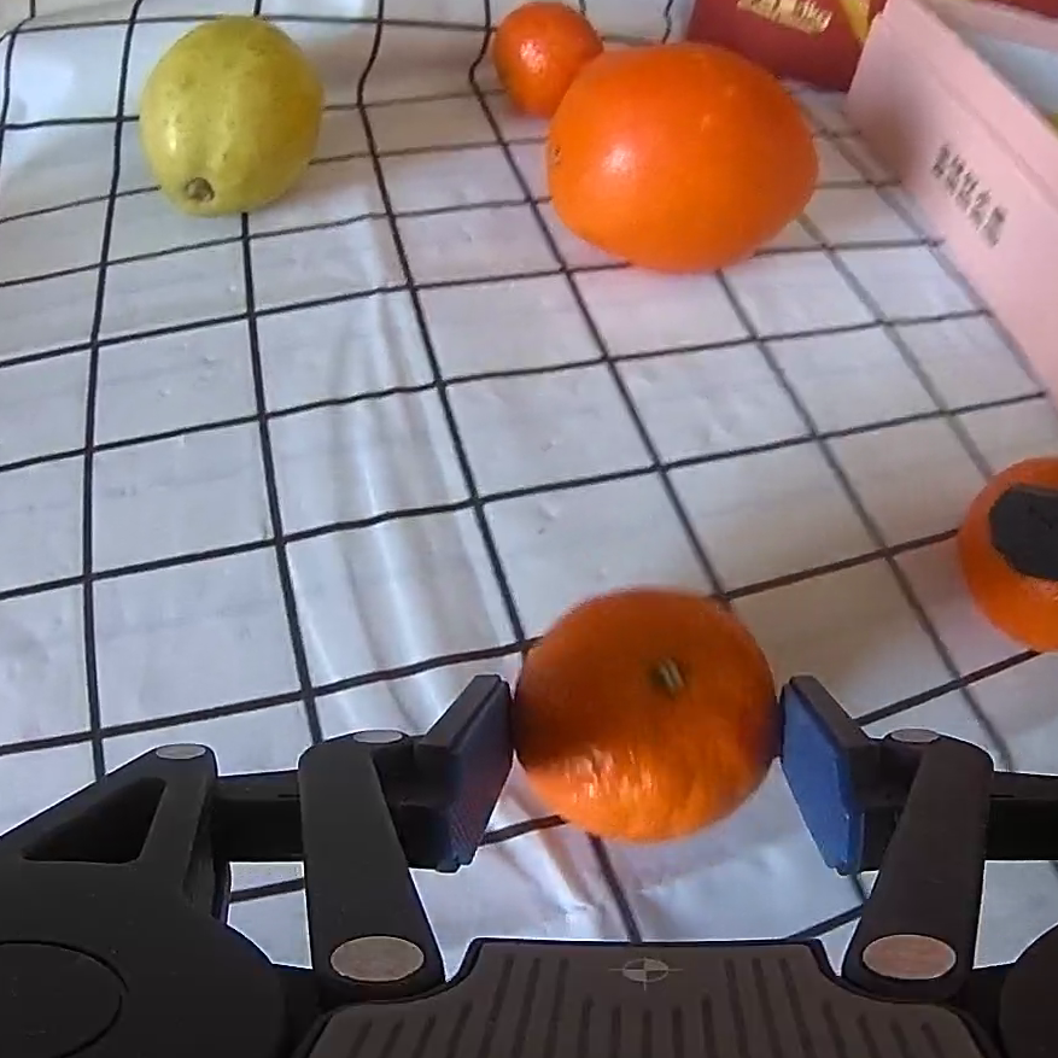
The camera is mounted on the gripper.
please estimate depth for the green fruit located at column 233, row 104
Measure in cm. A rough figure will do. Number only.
22
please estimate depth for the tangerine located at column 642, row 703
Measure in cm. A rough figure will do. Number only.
13
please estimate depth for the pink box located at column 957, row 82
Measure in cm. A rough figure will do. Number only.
30
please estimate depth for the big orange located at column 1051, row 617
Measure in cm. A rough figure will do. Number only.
19
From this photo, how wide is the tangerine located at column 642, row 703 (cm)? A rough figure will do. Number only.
4
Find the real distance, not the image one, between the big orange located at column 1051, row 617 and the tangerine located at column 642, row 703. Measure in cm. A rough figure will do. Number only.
11
